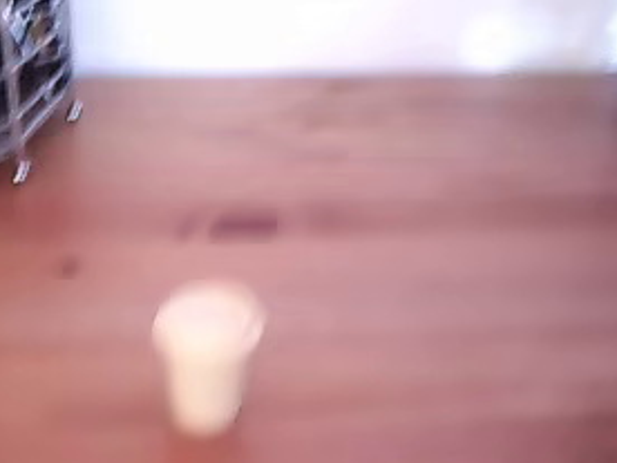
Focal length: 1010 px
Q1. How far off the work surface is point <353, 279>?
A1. About 0 millimetres.

